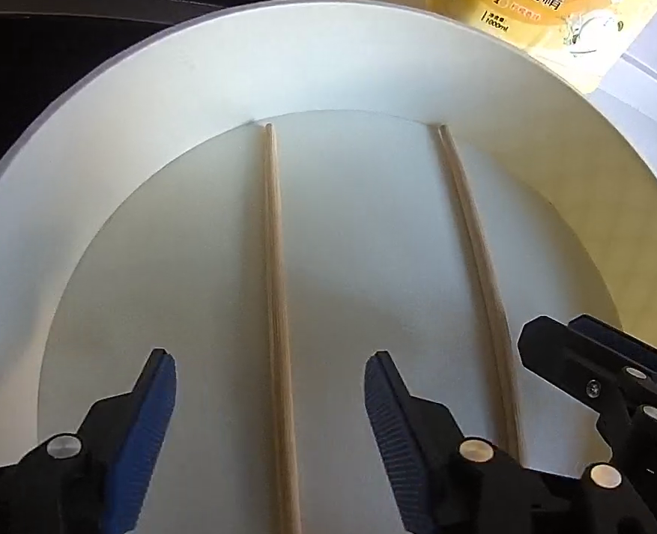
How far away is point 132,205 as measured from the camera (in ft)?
0.528

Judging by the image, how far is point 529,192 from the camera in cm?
22.0

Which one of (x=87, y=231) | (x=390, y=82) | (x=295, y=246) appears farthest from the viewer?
(x=390, y=82)

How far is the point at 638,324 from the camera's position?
0.197 metres

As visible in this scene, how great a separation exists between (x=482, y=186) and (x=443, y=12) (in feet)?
0.386

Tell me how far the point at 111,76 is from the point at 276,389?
0.371 feet

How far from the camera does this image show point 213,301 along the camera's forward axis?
6.14 inches

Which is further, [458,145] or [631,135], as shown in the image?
[631,135]

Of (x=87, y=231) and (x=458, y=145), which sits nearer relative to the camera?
(x=87, y=231)

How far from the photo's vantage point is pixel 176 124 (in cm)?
16.0

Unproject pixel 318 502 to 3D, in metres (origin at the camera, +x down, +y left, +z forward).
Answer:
(0.078, 0.001, 0.139)

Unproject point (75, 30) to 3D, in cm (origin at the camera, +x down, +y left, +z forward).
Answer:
(-14.5, 15.1, 22.2)

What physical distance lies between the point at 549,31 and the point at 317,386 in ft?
0.784

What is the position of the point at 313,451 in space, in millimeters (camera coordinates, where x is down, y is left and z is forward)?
(62, 4, 145)

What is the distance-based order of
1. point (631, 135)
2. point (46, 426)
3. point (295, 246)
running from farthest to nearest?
point (631, 135), point (295, 246), point (46, 426)

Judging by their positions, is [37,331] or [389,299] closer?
[37,331]

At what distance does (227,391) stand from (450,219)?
0.119 m

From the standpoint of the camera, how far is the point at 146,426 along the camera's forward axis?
89 mm

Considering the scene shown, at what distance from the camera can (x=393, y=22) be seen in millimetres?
167

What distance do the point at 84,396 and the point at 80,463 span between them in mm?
72

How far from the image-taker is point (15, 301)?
0.365 ft

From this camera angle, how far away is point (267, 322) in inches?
6.19

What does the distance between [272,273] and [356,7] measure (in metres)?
0.108
